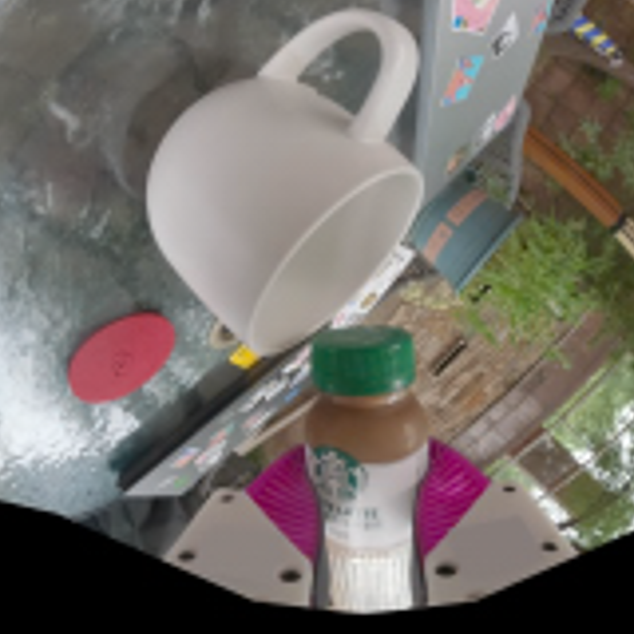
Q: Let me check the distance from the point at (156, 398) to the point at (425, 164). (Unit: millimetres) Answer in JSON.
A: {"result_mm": 327}
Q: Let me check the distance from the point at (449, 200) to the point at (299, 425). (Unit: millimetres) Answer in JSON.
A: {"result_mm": 4619}
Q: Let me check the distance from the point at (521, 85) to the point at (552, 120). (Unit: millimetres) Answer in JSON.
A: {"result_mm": 3277}
